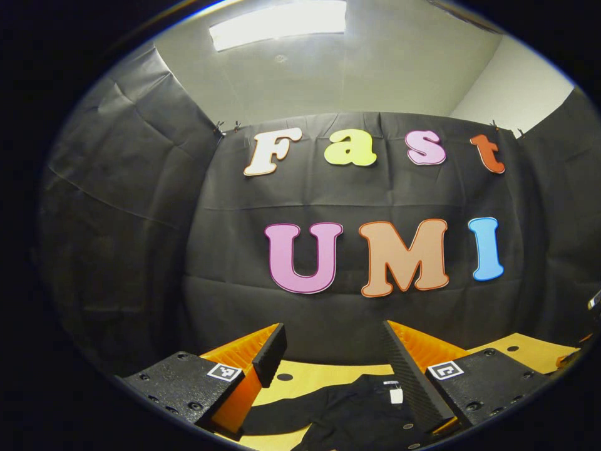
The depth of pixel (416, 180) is 692 millimetres.
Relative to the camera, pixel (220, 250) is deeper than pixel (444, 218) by 239 millimetres.
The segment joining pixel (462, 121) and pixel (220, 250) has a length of 1539 millimetres.
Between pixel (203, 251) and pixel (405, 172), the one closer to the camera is pixel (405, 172).
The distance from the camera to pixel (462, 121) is 704 millimetres.
